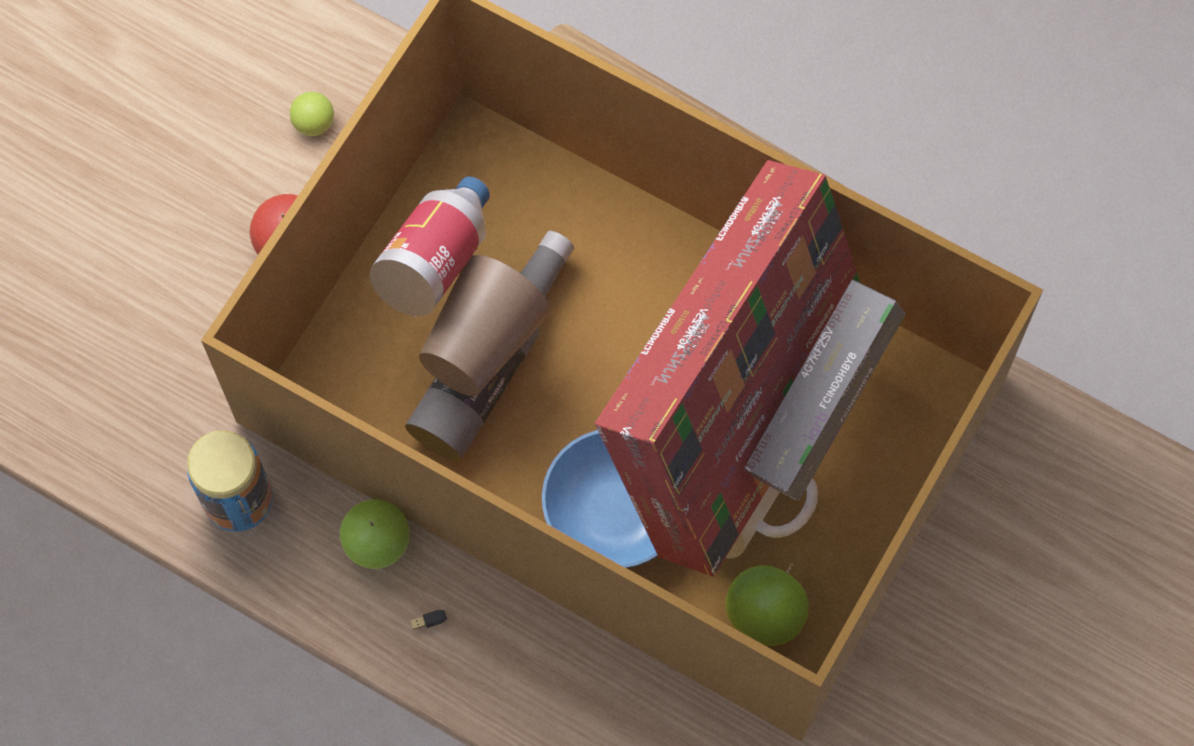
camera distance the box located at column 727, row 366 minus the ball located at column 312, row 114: -0.3 m
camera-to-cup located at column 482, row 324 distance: 2.3 m
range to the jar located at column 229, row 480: 2.3 m
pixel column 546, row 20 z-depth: 3.4 m
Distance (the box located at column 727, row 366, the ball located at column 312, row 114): 0.6 m
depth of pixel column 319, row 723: 3.1 m
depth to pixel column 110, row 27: 2.6 m
